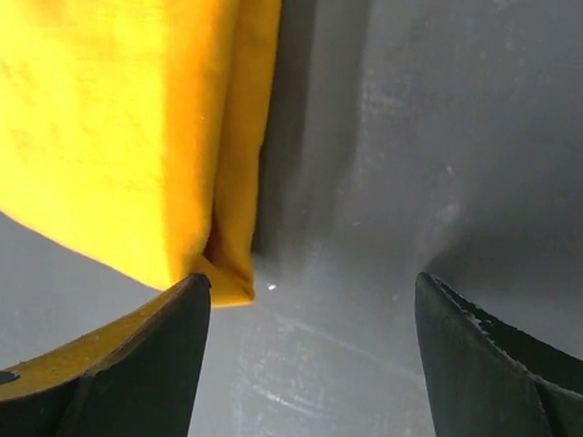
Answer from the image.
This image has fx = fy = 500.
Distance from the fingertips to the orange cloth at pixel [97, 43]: 88 mm.
